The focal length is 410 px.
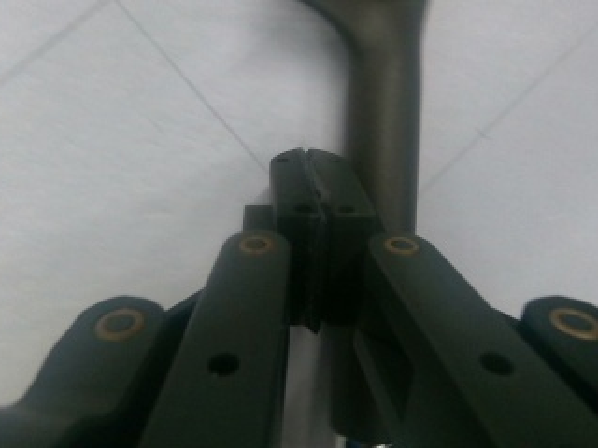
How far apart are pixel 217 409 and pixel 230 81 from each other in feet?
0.279

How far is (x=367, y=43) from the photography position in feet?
0.322

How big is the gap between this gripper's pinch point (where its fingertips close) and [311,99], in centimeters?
3.0

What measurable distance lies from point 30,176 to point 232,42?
0.062m

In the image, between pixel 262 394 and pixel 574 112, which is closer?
pixel 262 394

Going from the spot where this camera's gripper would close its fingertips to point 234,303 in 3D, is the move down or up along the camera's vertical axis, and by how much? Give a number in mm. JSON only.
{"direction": "down", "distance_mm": 17}

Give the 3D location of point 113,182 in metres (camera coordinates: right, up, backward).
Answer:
(-0.048, 0.011, -0.101)

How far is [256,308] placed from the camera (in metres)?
0.063

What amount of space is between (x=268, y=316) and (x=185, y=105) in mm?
67

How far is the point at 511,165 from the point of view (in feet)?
0.402

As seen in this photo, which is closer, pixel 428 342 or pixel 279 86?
pixel 428 342

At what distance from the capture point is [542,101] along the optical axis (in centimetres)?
12.4

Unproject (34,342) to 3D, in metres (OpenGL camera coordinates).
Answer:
(-0.067, -0.030, -0.098)

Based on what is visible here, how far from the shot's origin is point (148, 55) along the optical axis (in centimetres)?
10.3

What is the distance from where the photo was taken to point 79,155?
0.100 m

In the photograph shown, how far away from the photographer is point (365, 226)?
0.275 feet

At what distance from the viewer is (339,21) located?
0.325 feet

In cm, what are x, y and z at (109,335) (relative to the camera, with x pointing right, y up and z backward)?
(-2.9, -1.7, -5.9)

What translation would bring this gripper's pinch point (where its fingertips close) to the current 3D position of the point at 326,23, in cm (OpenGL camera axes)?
(0.8, 5.1, -0.4)

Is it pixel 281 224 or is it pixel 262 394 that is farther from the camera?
pixel 281 224

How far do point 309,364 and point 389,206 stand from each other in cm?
4.5

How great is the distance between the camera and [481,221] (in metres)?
0.121

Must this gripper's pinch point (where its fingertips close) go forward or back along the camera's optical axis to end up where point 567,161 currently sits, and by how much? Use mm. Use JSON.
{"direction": "forward", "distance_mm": 18}

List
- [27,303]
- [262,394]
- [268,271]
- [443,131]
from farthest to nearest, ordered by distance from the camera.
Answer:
1. [443,131]
2. [27,303]
3. [268,271]
4. [262,394]

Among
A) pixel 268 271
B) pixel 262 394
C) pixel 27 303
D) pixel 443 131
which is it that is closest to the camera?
pixel 262 394
